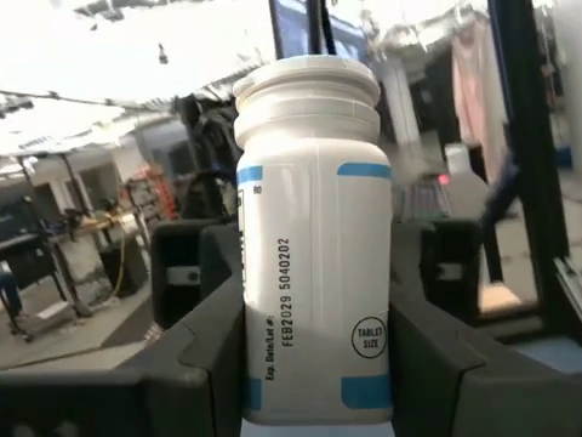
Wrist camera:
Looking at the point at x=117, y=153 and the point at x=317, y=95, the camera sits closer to the point at x=317, y=95.
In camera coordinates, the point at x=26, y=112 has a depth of 4.03 meters.
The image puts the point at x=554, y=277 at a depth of 0.51 meters.
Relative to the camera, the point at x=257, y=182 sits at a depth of 0.09 meters.
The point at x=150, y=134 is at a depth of 4.37 meters.
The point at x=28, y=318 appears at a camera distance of 3.73 meters.
